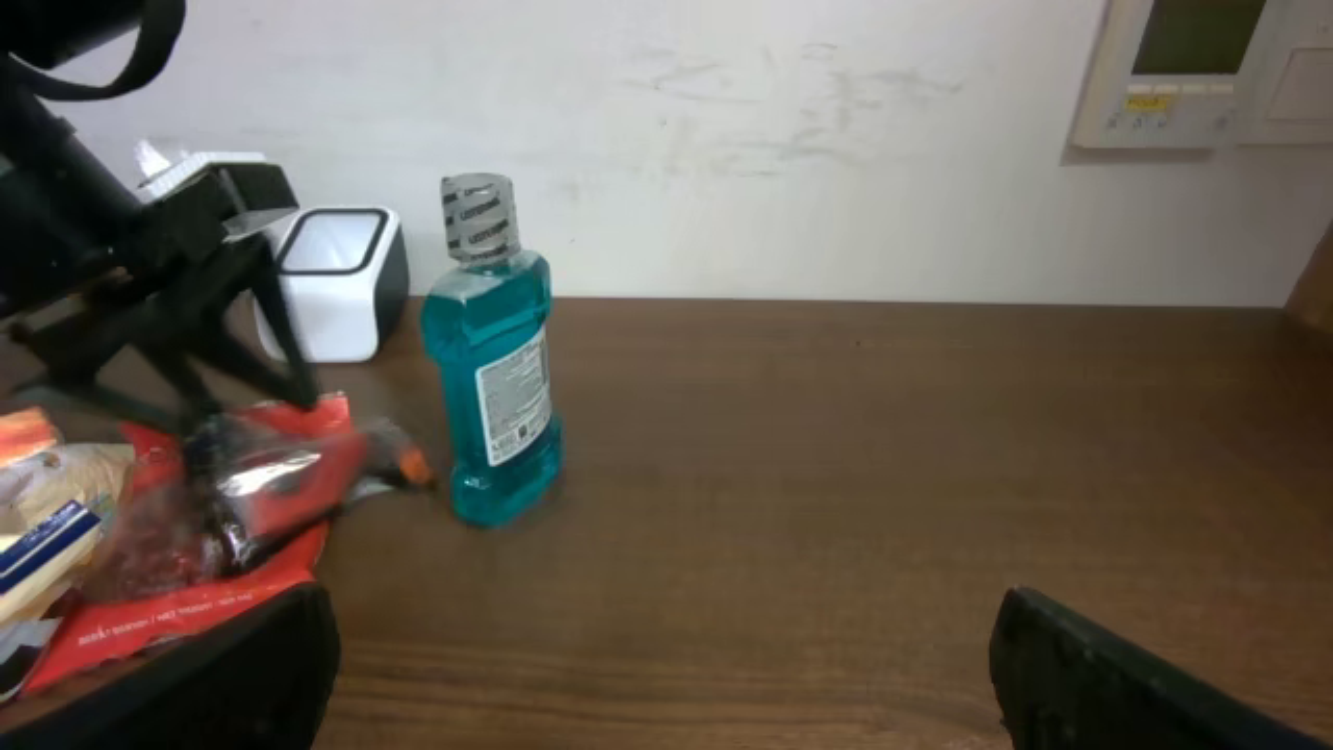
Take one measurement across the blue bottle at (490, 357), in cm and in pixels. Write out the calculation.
Real size ≈ 17.9 cm
Endpoints: (476, 173), (503, 524)
Apparent size = √((503 - 476)² + (524 - 173)²) = 352 px
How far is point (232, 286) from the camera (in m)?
0.280
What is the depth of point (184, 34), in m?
0.537
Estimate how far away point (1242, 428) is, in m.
0.444
